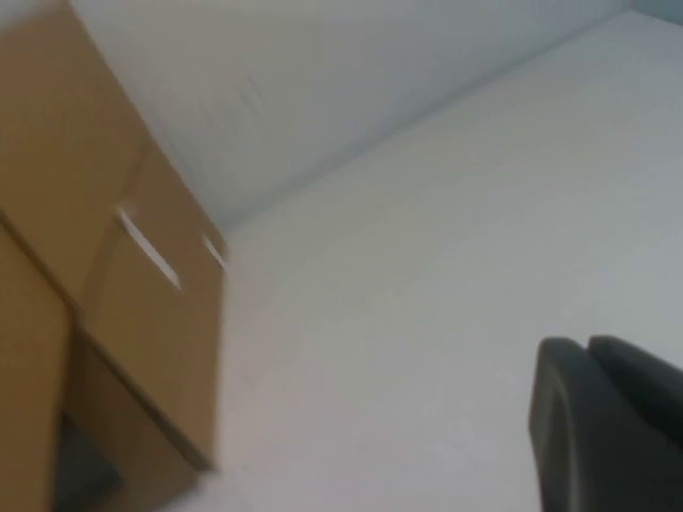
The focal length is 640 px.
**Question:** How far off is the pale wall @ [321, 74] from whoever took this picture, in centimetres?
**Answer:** 70.9 centimetres

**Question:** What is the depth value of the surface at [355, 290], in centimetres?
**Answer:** 53.4 centimetres

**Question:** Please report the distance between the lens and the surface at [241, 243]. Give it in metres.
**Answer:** 0.739 metres

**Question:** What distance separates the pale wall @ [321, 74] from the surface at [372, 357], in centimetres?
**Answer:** 37.6 centimetres

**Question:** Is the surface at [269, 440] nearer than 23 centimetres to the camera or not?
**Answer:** no

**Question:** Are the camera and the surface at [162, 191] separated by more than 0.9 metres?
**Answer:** no

